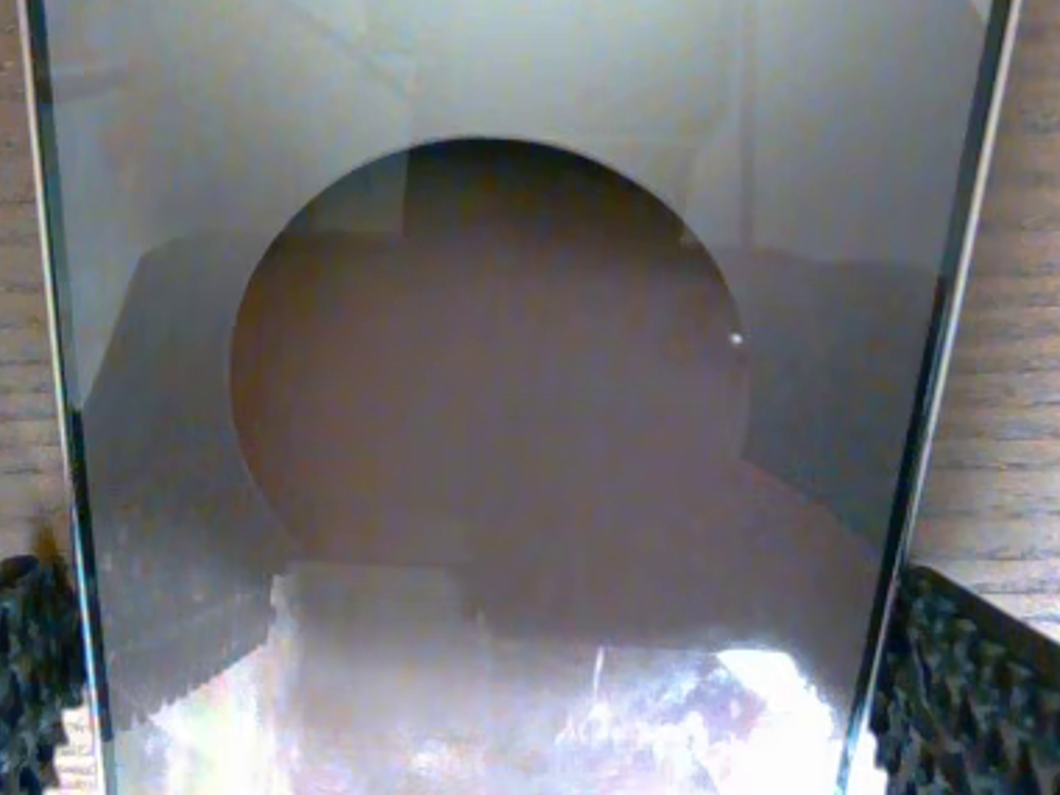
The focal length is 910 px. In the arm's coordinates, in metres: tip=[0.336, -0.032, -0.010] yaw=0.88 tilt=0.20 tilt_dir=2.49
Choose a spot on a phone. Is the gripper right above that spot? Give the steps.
Phone: pixel (514, 294)
Where the gripper would land: (483, 614)
Gap right in the image ≈ 0.003 m
Gap up in the image ≈ 0.037 m
Image right, in the arm's axes = (cos(yaw), sin(yaw)) = (cos(0.88), sin(0.88)) = (0.637, 0.771)
Image up, in the arm's axes = (-sin(yaw), cos(yaw)) = (-0.771, 0.637)
Move = gap right × image right + gap up × image up = 0.003 × (0.637, 0.771) + 0.037 × (-0.771, 0.637) = (-0.027, 0.026) m
Target = tip + move = (0.336, -0.032) + (-0.027, 0.026) = (0.309, -0.006) m
Distance to move = √((-0.027)² + 0.026²) = 0.037 m
Lined up (within 0.02 m)? 0.037 ≥ 0.02, so no
